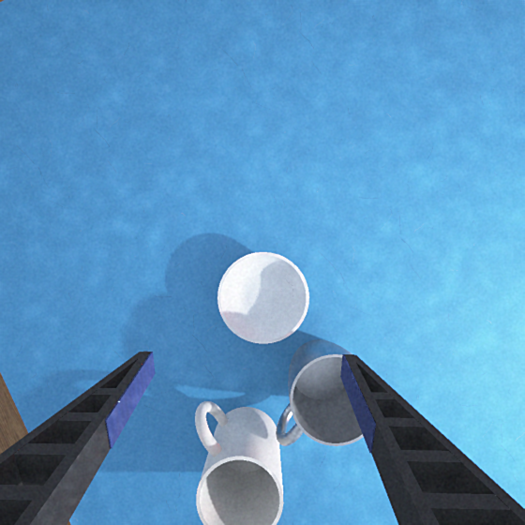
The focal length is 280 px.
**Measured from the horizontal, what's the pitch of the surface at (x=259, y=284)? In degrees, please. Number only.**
0

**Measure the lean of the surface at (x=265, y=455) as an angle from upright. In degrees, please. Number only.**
0

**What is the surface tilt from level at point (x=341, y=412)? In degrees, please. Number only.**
85

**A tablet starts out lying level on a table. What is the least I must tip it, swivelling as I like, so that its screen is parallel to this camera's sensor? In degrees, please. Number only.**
1

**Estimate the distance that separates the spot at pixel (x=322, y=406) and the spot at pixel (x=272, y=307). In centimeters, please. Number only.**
11.5

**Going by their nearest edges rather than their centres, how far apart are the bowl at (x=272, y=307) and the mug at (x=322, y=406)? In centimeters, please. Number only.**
1.9

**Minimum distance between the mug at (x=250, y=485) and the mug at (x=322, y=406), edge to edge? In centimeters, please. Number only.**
0.7

